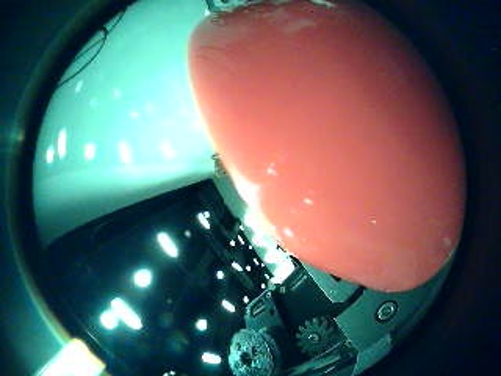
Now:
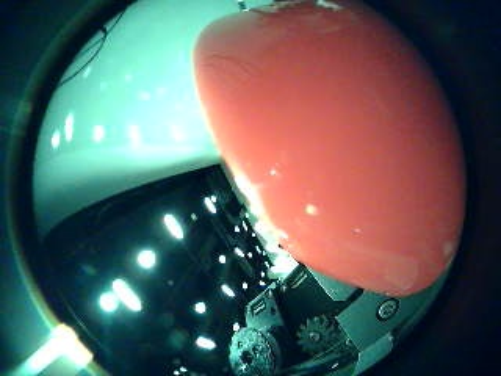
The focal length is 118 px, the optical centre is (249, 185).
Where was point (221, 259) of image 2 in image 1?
[219, 274]
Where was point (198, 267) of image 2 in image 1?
[195, 283]
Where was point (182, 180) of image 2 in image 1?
[175, 197]
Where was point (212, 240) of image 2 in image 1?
[208, 256]
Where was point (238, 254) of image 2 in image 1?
[236, 268]
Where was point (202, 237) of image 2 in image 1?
[198, 253]
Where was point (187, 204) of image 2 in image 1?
[180, 221]
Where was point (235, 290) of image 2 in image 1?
[235, 304]
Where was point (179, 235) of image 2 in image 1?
[174, 252]
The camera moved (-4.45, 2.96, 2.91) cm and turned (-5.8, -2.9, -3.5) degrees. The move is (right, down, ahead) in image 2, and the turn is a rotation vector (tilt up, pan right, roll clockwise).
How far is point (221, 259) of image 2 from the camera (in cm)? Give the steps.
In image 1: (219, 274)
Lens distortion: too large to triangulate
Estimated depth ≈ 367.1 cm
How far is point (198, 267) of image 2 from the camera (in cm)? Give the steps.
In image 1: (195, 283)
Lens distortion: too large to triangulate
Estimated depth ≈ 275.3 cm
